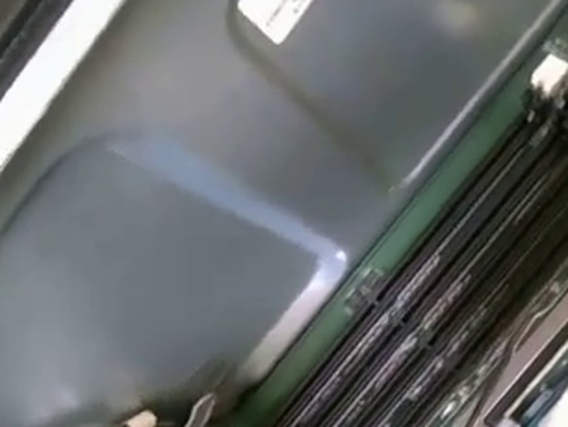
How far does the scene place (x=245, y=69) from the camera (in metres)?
0.131

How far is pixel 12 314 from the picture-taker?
13.1cm

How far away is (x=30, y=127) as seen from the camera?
9.0cm

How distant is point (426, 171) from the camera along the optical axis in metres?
0.218

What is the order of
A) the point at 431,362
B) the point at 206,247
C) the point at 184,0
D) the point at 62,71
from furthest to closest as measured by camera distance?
the point at 431,362 → the point at 206,247 → the point at 184,0 → the point at 62,71

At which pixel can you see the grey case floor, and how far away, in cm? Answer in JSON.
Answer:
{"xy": [134, 284], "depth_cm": 15.4}

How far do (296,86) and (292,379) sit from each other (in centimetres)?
11.0

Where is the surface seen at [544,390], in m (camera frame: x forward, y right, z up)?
(0.191, 0.070, -0.047)

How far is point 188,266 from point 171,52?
6.2 cm

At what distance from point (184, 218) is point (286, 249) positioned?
0.049 meters

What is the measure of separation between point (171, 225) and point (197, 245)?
0.014m

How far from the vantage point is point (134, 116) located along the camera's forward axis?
118 mm

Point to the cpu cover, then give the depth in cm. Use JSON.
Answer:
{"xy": [546, 361], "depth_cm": 19.4}

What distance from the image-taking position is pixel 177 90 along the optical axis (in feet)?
0.397

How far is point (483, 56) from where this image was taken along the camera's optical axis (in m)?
0.202

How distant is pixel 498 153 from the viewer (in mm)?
212

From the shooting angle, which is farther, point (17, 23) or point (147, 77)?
point (147, 77)

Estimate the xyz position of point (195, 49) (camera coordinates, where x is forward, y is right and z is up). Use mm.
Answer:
(119, -14, 26)

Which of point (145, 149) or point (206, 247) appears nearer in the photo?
point (145, 149)
